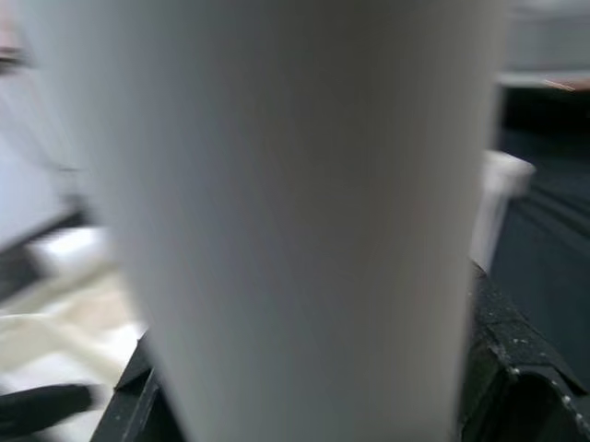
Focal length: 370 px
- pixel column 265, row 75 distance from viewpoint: 1.7 inches
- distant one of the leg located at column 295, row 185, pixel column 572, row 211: Pixel column 572, row 211
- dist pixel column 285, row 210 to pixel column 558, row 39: 29.7 inches
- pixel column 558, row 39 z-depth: 23.6 inches
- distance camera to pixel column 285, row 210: 1.9 inches
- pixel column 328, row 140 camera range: 1.8 inches
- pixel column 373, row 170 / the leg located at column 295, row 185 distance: 0.4 inches
